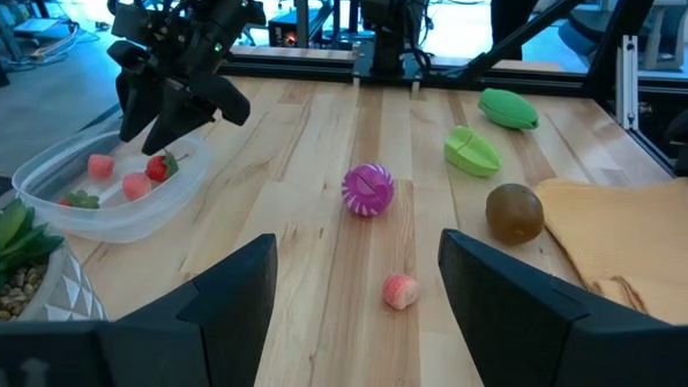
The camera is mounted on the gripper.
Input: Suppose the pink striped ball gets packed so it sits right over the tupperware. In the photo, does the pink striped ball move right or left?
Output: Left.
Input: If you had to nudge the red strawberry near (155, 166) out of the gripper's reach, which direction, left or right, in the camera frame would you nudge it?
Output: Left.
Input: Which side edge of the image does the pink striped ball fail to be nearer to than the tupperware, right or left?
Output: Left.
